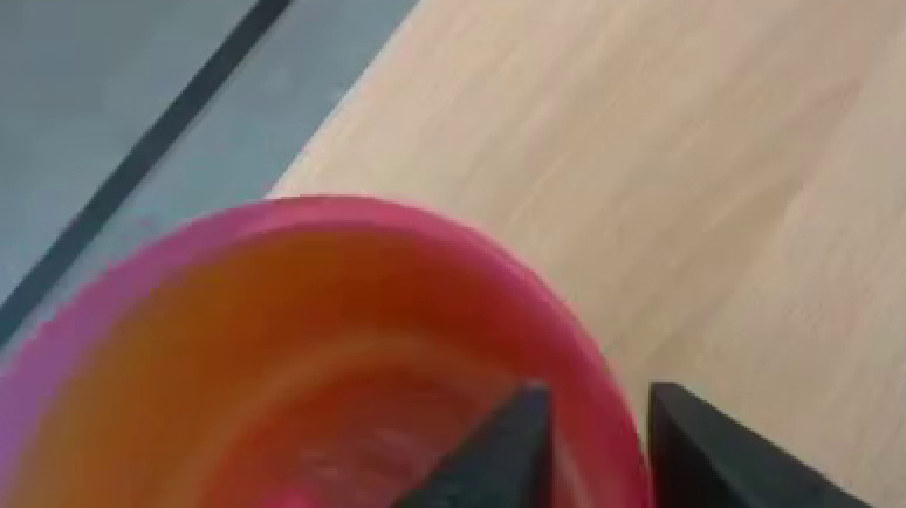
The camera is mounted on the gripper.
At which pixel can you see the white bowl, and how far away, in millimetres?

I can't spot any white bowl.

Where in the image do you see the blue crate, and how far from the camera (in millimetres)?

This image doesn't seem to have a blue crate in it.

